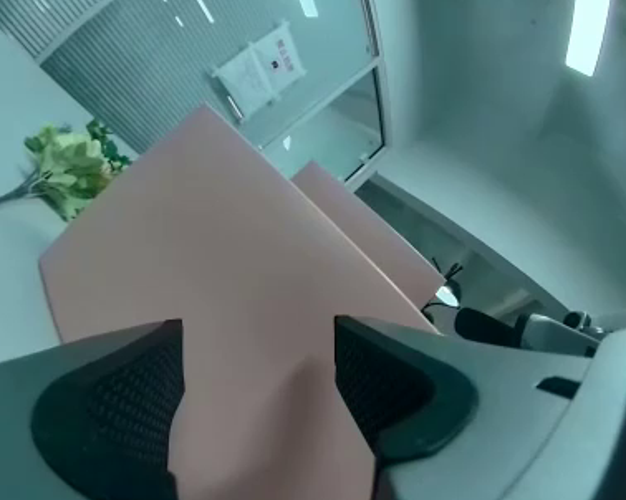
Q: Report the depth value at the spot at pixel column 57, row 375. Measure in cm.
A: Approximately 3.6 cm.
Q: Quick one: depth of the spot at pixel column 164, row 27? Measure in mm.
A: It's about 651 mm away.
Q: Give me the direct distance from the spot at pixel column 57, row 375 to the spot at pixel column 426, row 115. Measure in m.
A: approx 3.054 m
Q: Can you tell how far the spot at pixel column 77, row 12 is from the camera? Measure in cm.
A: Roughly 38.6 cm from the viewpoint.
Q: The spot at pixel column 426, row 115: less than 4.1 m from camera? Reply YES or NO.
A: YES
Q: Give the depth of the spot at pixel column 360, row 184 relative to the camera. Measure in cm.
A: I'd estimate 241.6 cm.
